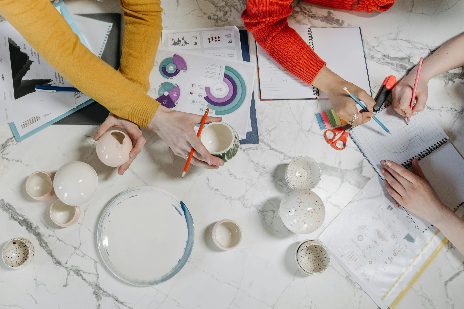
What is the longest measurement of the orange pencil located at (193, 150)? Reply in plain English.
That's around 6.4 inches.
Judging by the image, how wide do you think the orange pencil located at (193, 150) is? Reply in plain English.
Close to 0.2 inches.
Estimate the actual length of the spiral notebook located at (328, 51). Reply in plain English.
Maybe 12.3 inches.
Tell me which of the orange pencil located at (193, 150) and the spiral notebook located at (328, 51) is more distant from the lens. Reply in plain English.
The spiral notebook, by depth.
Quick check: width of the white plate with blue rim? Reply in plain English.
Around 9.4 inches, I'd say.
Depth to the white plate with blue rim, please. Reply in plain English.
Roughly 32.7 inches from the viewpoint.
